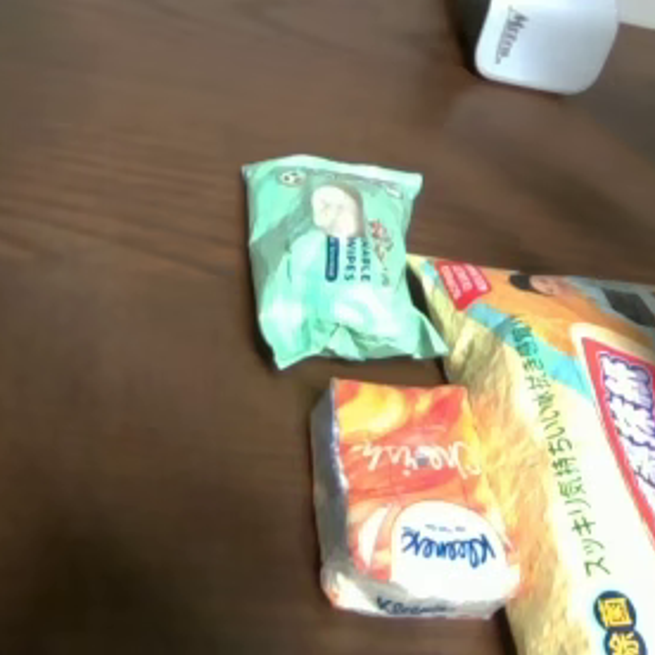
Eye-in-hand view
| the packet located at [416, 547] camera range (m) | 0.226 |
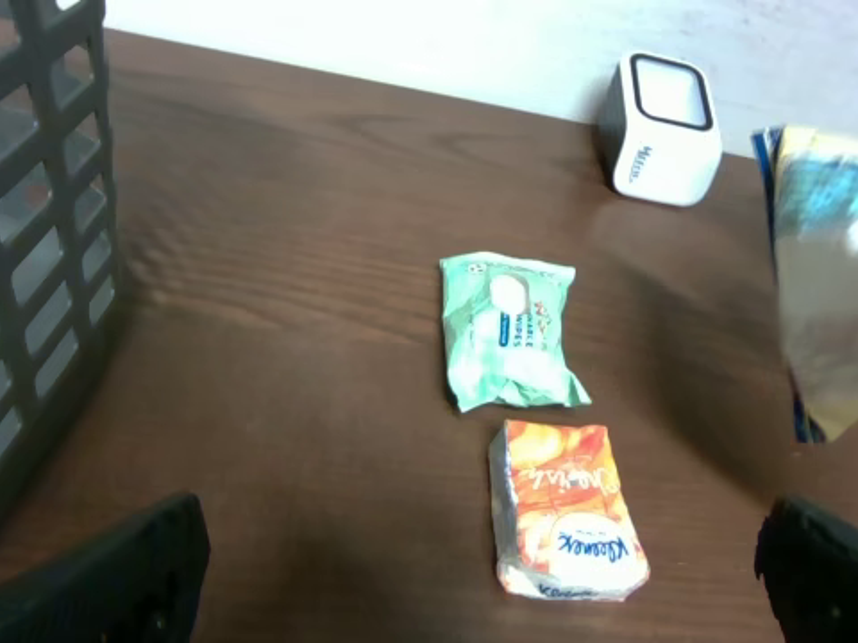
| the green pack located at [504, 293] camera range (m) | 0.317 |
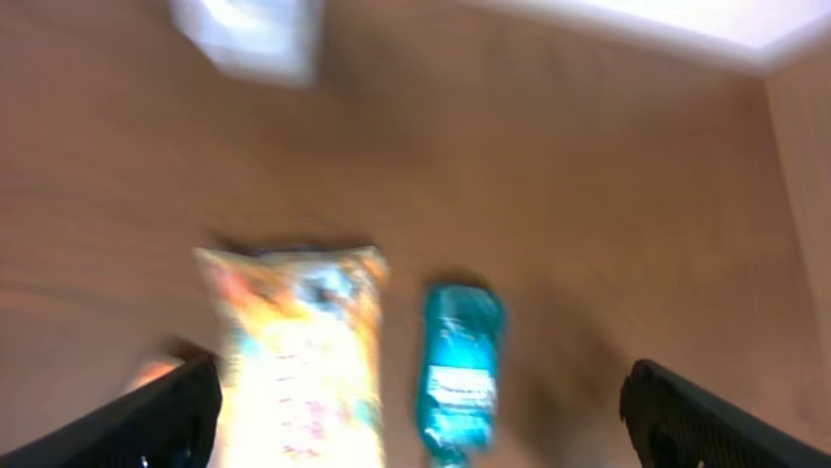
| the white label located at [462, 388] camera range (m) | 0.367 |
